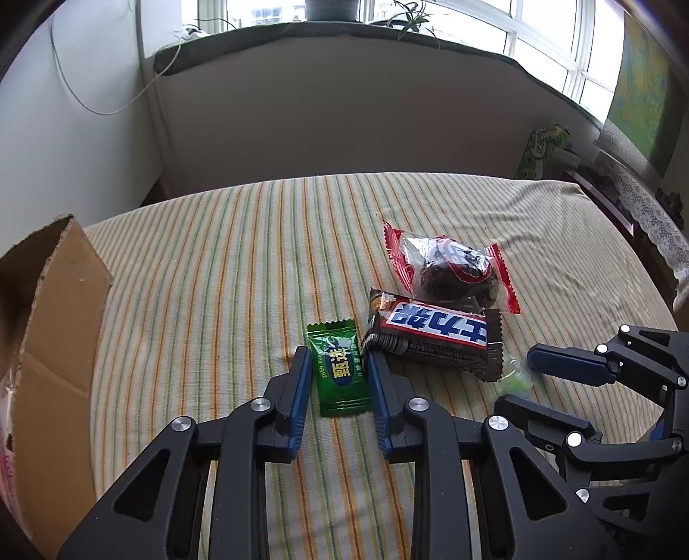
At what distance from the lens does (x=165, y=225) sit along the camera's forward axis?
7.31 inches

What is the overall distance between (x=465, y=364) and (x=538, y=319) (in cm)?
8.4

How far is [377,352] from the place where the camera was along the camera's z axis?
0.375ft

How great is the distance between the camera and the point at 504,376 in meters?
0.119

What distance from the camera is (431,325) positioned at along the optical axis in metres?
0.116

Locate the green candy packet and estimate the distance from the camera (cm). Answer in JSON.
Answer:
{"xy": [340, 371], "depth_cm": 11.6}

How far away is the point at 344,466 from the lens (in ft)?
0.308

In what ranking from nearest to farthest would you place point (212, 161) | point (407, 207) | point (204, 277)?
point (204, 277)
point (407, 207)
point (212, 161)

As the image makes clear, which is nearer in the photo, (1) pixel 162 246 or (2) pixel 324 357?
(2) pixel 324 357

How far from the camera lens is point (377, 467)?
93mm

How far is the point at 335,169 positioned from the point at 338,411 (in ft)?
2.105

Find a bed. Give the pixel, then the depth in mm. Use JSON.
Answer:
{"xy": [259, 241], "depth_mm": 173}

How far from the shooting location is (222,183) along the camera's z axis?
612 mm

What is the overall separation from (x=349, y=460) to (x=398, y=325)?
2.50 inches

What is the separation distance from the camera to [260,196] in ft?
0.672

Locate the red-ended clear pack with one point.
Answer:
(448, 267)

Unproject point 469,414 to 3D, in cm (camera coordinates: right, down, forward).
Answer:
(6.4, 6.3, 10.8)

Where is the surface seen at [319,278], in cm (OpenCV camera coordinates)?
(-1.2, -0.5, 15.7)

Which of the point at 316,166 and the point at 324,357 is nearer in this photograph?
the point at 324,357

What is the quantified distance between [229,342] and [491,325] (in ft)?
0.449

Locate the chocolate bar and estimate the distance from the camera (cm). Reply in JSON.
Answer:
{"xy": [435, 336], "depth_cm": 11.3}
